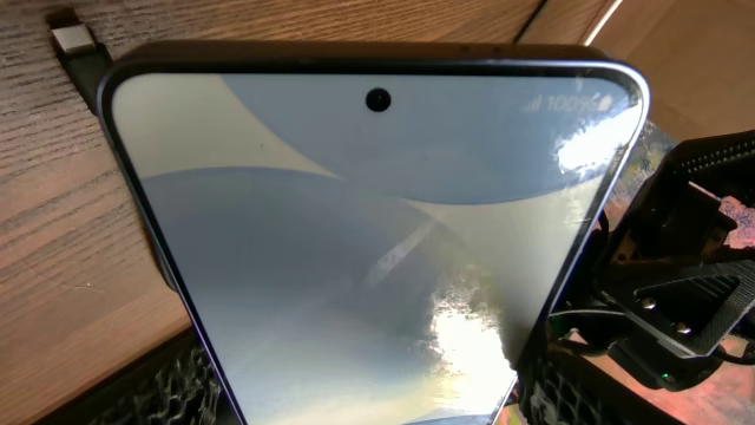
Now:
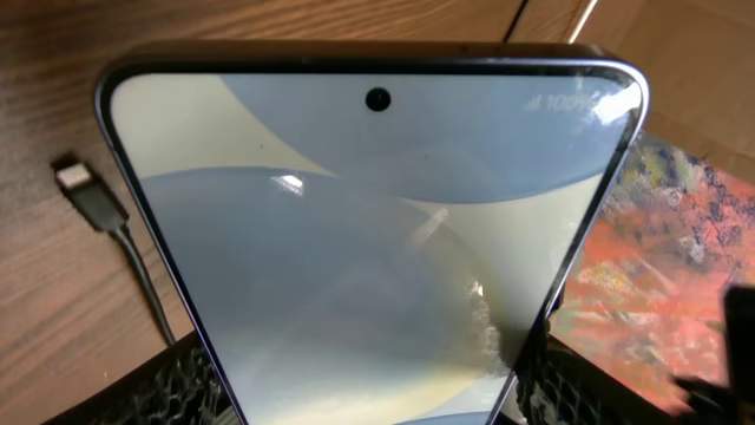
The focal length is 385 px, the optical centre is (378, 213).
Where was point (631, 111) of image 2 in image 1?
moved
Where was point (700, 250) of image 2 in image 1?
hidden
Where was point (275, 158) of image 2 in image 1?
moved
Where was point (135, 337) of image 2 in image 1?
[123, 248]
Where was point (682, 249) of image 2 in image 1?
hidden
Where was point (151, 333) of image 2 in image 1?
[141, 247]
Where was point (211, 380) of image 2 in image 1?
on the gripper
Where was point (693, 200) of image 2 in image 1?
hidden
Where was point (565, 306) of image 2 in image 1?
hidden
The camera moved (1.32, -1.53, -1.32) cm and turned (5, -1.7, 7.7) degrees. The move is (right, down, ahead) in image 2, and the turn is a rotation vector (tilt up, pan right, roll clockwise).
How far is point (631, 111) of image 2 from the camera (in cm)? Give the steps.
Same point in image 1: it moved, so can't triangulate
Depth ≈ 5.8 cm
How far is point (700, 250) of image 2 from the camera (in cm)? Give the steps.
Same point in image 1: hidden, so can't triangulate
Depth ≈ 81.4 cm
